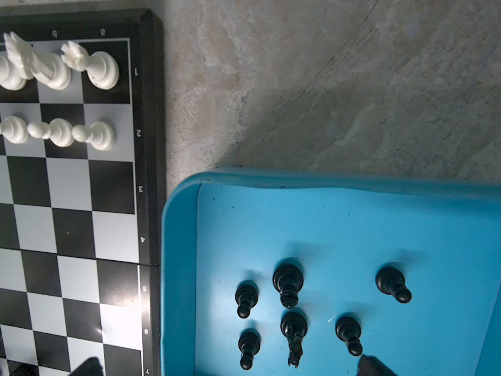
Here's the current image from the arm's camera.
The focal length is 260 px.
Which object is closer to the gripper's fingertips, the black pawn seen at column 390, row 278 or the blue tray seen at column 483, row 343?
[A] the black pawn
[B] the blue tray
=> [A] the black pawn
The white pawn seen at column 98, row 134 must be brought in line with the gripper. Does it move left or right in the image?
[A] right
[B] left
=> [A] right
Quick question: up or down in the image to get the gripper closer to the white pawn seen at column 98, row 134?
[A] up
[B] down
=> [A] up
